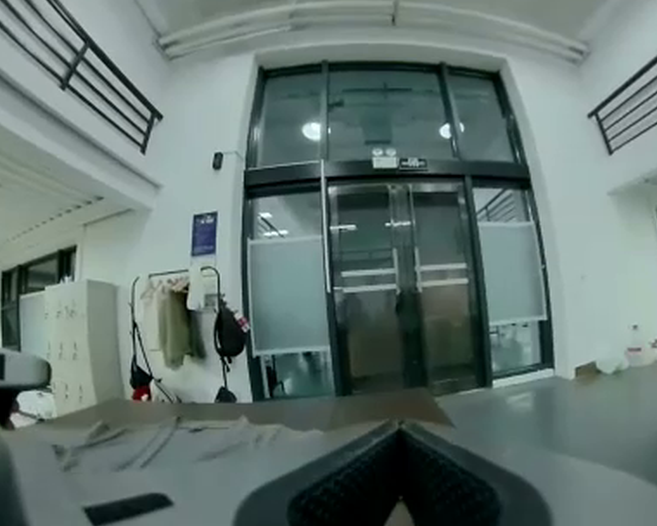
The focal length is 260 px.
less depth (the surface at column 381, row 92 vs the surface at column 301, row 333) ... the surface at column 301, row 333
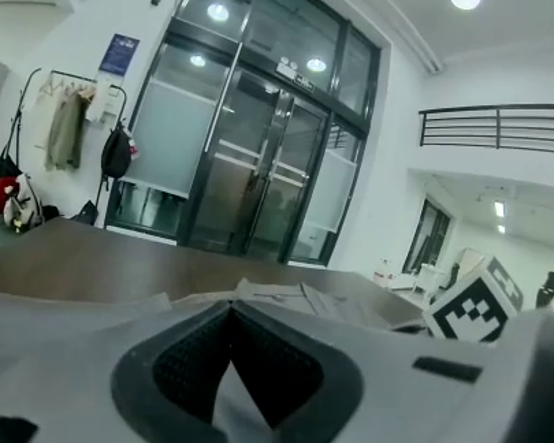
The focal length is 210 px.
less depth (the surface at column 364, row 62 vs the surface at column 78, row 33) ... the surface at column 78, row 33
